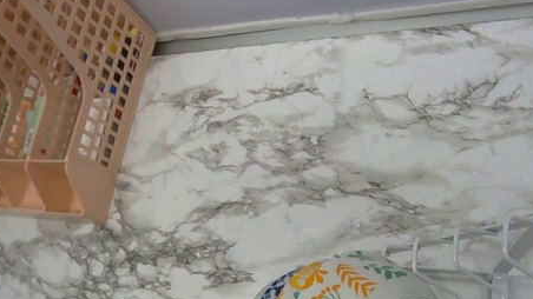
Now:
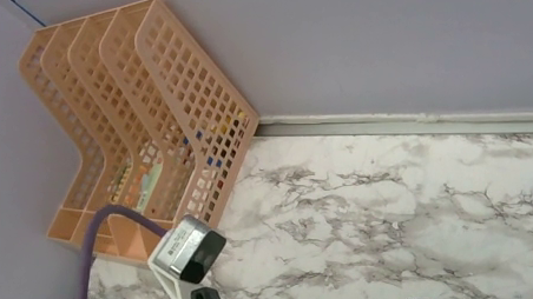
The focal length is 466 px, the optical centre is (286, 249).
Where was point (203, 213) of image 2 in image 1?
[102, 149]
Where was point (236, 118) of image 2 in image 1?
[127, 35]
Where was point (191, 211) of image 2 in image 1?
[87, 147]
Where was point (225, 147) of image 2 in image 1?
[119, 70]
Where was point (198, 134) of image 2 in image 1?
[82, 55]
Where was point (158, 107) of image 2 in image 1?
[28, 25]
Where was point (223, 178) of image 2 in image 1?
[121, 106]
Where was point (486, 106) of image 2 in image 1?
out of view
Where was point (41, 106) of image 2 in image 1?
out of view
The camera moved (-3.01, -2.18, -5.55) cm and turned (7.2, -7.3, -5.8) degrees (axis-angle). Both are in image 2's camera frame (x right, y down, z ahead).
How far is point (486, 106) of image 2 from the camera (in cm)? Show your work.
Same point in image 1: out of view, so can't triangulate
Depth ≈ 62.2 cm
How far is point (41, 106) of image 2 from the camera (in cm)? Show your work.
Same point in image 1: out of view, so can't triangulate
Depth ≈ 83.9 cm
